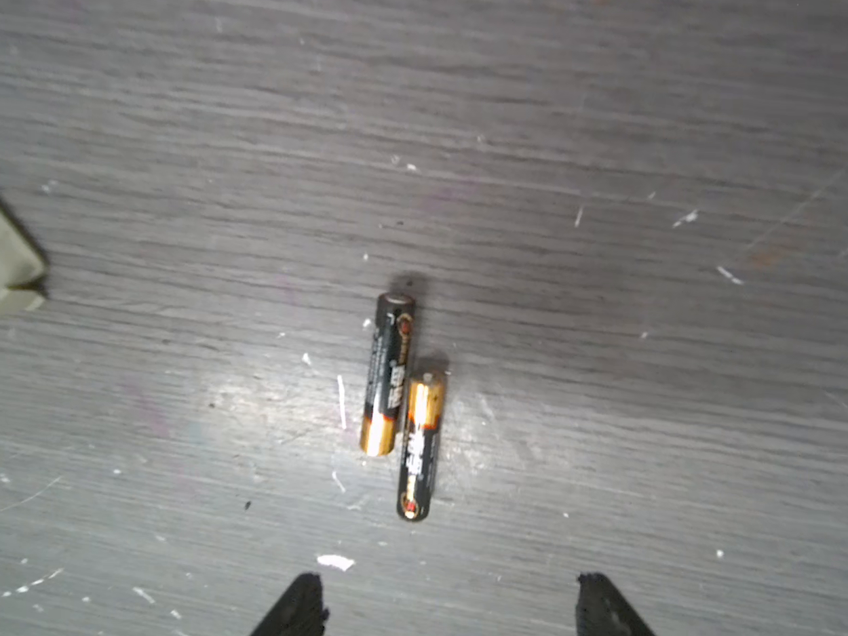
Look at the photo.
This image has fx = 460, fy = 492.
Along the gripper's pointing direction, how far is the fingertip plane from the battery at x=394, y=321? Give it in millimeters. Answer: approximately 45 millimeters
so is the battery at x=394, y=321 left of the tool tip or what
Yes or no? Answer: yes
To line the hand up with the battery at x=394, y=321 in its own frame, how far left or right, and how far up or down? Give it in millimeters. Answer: 14 millimeters left / 38 millimeters up
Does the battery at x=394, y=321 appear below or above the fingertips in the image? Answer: above
